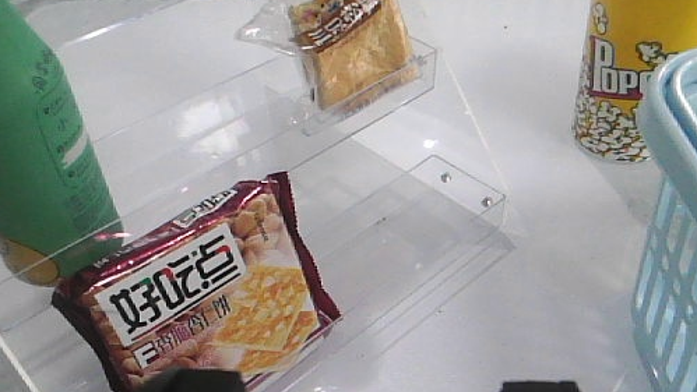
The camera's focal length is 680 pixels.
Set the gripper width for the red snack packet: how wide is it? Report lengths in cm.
13.6 centimetres

